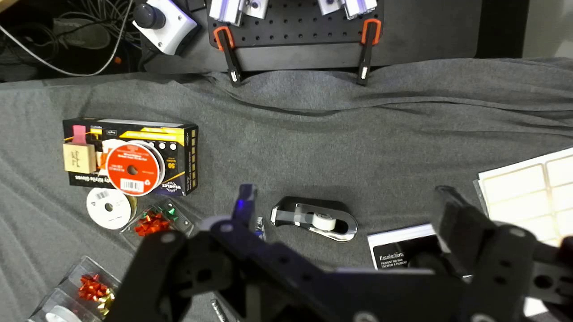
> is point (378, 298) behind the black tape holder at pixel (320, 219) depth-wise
No.
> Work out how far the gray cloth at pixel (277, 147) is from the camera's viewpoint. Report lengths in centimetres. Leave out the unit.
64.8
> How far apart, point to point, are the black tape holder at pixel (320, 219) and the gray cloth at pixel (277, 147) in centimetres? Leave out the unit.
16.3
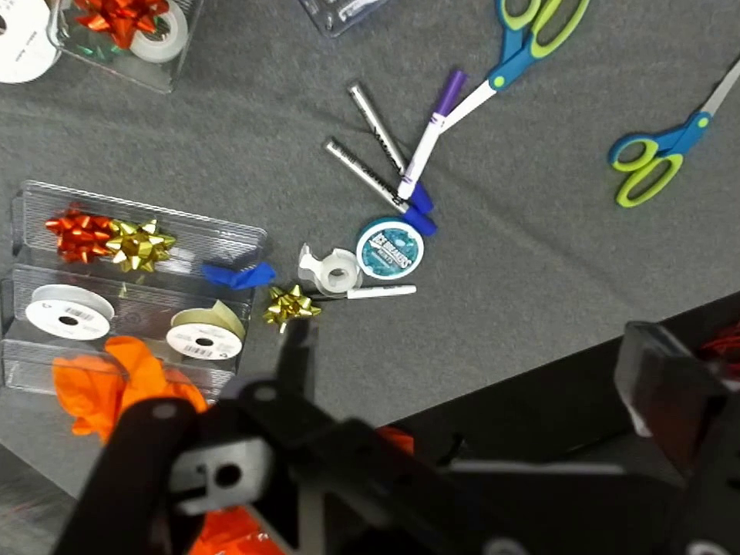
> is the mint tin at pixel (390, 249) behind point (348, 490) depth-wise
Yes.
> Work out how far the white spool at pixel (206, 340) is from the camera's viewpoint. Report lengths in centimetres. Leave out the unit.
62.6
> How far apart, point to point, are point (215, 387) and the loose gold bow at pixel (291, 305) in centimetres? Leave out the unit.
13.8
